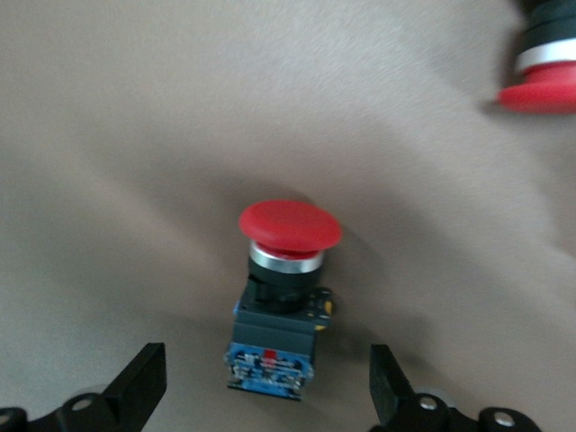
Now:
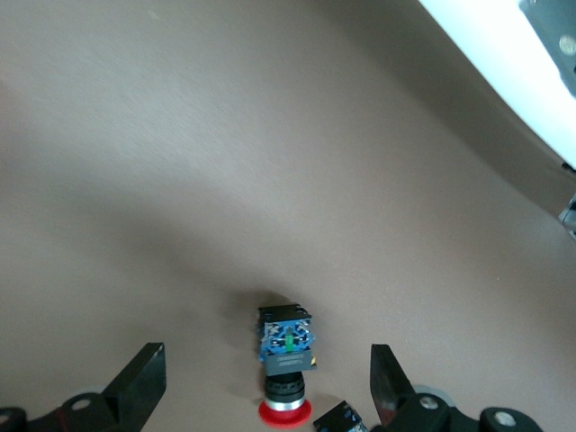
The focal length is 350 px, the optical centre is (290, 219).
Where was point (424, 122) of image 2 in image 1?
out of view
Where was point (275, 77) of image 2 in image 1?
out of view
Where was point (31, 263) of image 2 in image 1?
out of view
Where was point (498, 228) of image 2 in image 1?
out of view
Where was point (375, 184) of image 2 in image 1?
out of view
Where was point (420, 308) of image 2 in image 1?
out of view
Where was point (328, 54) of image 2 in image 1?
out of view
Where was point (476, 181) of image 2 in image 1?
out of view
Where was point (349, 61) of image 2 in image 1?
out of view
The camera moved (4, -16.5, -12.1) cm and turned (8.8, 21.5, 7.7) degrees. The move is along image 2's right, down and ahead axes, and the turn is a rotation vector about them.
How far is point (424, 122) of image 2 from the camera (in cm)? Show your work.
Same point in image 1: out of view, so can't triangulate
Depth: about 27.6 cm
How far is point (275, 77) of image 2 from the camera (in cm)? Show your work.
Same point in image 1: out of view, so can't triangulate
Depth: about 23.8 cm
